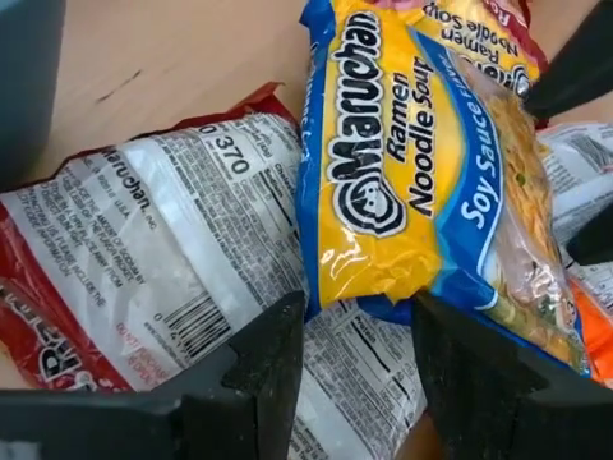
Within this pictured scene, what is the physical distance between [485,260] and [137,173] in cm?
10.2

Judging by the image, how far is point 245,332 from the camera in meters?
0.08

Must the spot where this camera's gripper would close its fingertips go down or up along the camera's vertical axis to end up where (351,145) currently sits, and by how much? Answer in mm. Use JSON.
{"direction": "up", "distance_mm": 45}

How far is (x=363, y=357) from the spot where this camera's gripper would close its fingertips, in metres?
0.02

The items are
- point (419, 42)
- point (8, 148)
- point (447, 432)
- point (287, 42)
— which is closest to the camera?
point (447, 432)

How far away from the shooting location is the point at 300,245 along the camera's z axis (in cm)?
11.5

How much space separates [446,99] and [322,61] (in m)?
0.04

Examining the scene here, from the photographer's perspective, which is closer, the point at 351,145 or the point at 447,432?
the point at 447,432

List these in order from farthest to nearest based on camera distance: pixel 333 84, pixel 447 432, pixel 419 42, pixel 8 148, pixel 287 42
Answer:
pixel 287 42, pixel 419 42, pixel 333 84, pixel 8 148, pixel 447 432

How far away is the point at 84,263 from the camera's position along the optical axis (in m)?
0.10

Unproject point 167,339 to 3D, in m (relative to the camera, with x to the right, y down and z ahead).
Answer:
(-0.033, 0.026, 0.100)

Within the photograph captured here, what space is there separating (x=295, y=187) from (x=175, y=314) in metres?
0.05

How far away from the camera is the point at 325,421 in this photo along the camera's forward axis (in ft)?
0.36

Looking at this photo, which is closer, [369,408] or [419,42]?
[369,408]

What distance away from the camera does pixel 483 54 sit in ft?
0.64

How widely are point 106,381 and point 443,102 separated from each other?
13.1 cm

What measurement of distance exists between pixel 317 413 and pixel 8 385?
83mm

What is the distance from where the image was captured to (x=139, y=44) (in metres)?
0.16

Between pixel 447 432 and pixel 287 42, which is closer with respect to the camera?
pixel 447 432

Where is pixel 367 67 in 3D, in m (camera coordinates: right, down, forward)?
(0.020, -0.054, 0.137)

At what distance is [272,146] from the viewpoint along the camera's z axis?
129mm

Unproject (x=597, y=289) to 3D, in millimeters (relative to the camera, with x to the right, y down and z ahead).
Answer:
(125, 25, 172)

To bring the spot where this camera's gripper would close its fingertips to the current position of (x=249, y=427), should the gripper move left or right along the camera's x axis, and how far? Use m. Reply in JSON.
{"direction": "left", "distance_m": 0.021}

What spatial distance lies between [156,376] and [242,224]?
0.144ft

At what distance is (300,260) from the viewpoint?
0.12m

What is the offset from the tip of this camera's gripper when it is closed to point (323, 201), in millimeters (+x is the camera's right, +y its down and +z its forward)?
(-8, -28, 5)

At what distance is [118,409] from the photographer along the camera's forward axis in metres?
0.04
